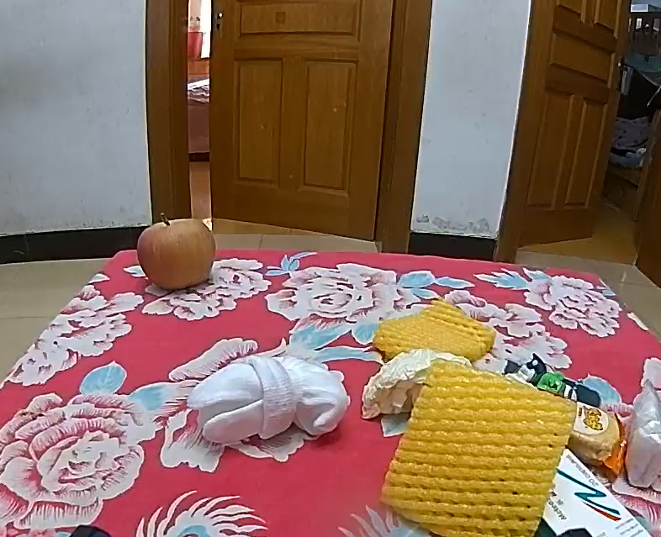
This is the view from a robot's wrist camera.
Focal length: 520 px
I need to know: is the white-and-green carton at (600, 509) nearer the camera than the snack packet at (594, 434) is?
Yes.

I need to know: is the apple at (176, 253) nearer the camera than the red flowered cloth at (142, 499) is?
No.

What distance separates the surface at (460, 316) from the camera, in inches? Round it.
Depth: 15 inches.

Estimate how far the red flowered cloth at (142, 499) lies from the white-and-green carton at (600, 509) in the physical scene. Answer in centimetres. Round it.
The distance is about 23 centimetres.

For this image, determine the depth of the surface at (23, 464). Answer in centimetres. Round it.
24 centimetres, roughly.

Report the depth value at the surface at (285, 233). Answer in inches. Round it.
It's roughly 89 inches from the lens.

